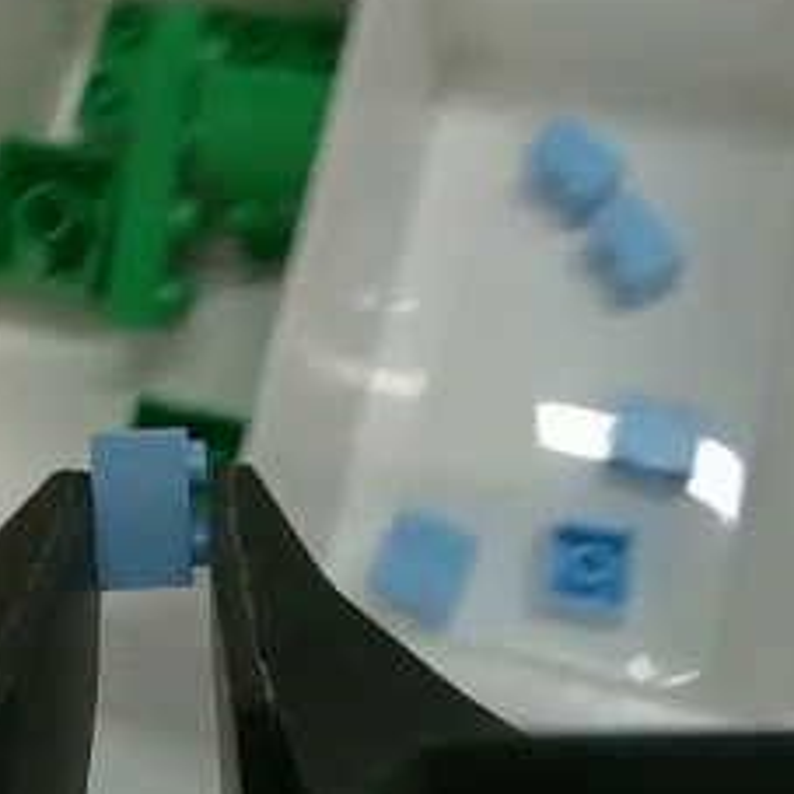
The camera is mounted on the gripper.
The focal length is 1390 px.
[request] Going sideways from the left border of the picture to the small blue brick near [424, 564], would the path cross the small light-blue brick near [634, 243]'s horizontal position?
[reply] No.
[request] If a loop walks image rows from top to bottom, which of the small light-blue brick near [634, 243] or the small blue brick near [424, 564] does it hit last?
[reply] The small blue brick.
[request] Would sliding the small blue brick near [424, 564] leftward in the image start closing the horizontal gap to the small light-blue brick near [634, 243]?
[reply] No.
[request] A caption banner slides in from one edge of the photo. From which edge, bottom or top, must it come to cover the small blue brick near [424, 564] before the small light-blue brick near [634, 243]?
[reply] Bottom.
